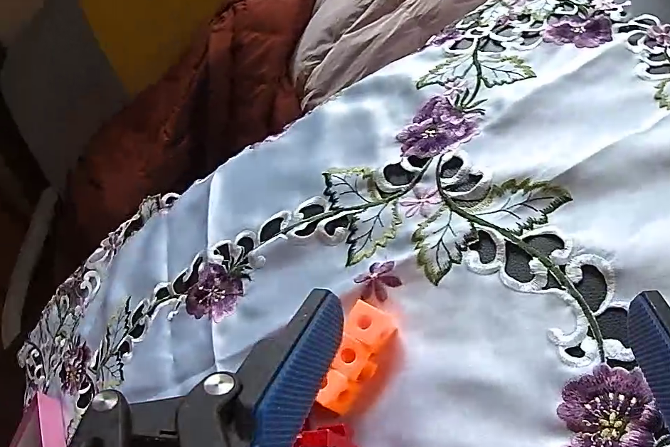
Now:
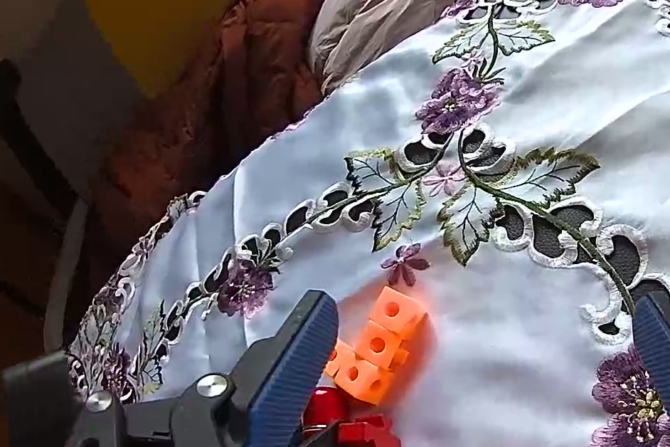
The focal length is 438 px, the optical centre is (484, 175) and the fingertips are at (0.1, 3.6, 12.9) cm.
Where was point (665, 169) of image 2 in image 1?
[635, 205]
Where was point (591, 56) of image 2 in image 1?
[571, 94]
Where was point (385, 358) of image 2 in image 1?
[355, 369]
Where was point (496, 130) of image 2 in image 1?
[475, 158]
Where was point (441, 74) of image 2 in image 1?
[423, 100]
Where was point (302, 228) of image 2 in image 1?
[276, 237]
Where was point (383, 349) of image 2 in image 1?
[353, 360]
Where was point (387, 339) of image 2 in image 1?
[358, 351]
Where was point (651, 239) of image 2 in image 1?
[618, 269]
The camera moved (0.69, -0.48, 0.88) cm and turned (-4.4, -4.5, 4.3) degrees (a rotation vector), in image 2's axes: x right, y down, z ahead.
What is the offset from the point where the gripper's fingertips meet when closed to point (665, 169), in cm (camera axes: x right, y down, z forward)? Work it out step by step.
Same point in image 1: (635, 205)
Lens distortion: too large to triangulate
Depth ≈ 21.5 cm
Right of the camera ≈ 9.4 cm
Down from the camera ≈ -0.3 cm
Offset = (right, down, depth) − fingertips = (9.4, -0.3, 21.5) − (0.1, 3.6, 12.9) = (9.3, -3.9, 8.6) cm
Between the fingers? no
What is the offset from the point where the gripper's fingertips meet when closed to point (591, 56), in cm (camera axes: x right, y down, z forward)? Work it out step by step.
Same point in image 1: (571, 94)
Lens distortion: too large to triangulate
Depth ≈ 28.1 cm
Right of the camera ≈ 7.2 cm
Down from the camera ≈ -8.0 cm
Offset = (right, down, depth) − fingertips = (7.2, -8.0, 28.1) − (0.1, 3.6, 12.9) = (7.1, -11.6, 15.2) cm
Between the fingers? no
